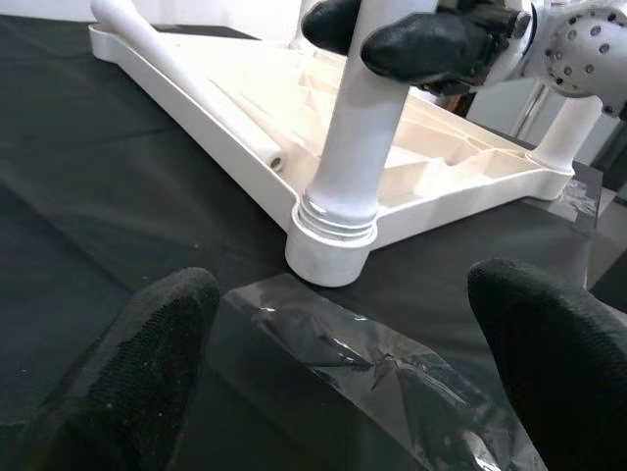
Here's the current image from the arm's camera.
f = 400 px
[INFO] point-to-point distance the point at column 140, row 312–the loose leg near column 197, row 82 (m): 0.384
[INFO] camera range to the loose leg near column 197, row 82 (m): 0.406
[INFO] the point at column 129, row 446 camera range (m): 0.059
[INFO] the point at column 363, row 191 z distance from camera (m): 0.243
